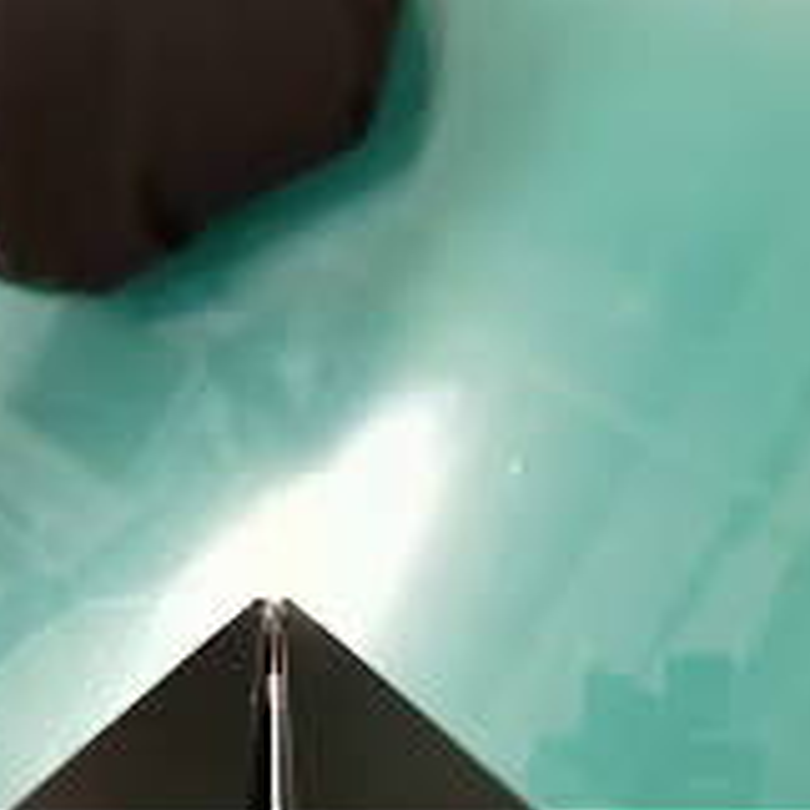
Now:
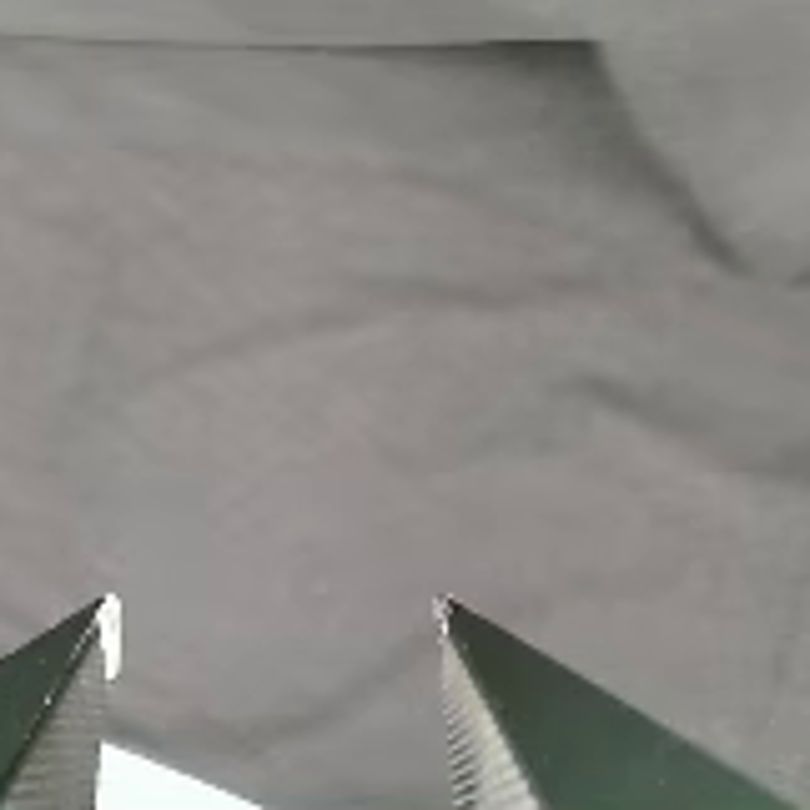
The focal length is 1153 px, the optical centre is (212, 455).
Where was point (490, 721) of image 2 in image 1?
on the gripper
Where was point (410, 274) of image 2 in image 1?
out of view
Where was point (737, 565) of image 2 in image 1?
out of view
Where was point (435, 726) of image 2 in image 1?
out of view
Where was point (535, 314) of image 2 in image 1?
out of view
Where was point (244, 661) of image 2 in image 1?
out of view
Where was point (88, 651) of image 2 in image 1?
on the gripper
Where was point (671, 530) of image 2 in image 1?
out of view
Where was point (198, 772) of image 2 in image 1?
out of view
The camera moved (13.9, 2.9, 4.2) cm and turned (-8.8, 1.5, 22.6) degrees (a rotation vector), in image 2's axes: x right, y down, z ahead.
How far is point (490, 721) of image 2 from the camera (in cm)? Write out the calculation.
Match in image 1: it moves with the camera, so can't triangulate
Depth ~ 14.8 cm
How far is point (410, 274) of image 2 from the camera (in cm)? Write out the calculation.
Match in image 1: out of view, so can't triangulate
Depth ~ 32.9 cm
